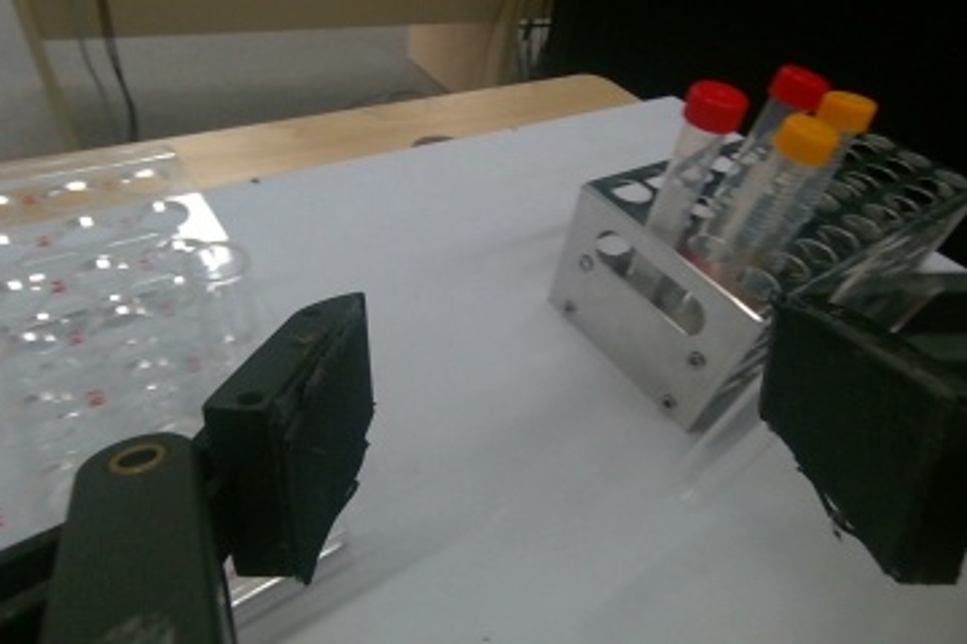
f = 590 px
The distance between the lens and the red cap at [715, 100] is twenty-one centimetres.
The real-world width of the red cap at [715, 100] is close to two centimetres.
